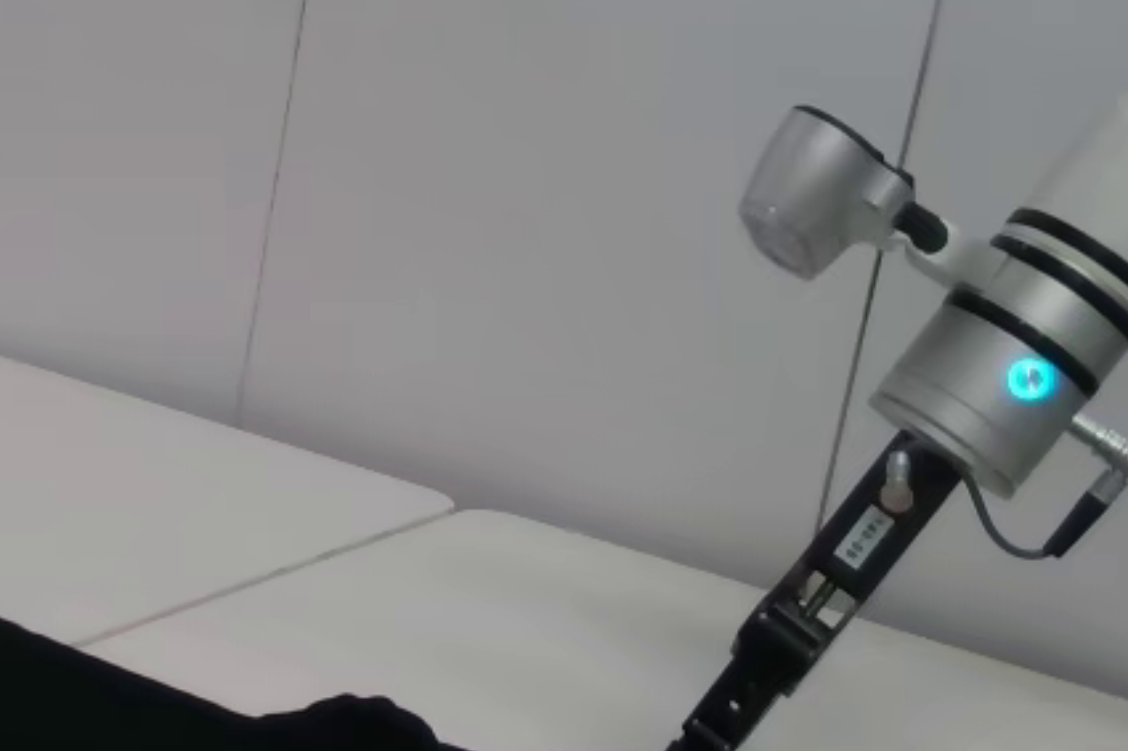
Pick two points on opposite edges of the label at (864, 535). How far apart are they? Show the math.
Physical size ≈ 2.0 cm
Edges: (844, 563), (883, 512)
Size in pixels = √((883 − 844)² + (563 − 512)²) = 64 px
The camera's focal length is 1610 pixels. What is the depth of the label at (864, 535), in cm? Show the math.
Distance = focal length × physical size / size in pixels = 1610 × 2.0 / 64 = 50.3 cm
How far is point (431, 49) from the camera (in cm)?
93.4
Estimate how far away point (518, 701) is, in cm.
64.1
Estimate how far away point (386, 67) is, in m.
0.948
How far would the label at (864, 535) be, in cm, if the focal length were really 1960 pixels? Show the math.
Distance = focal length × physical size / size in pixels = 1960 × 2.0 / 64 = 61.2 cm
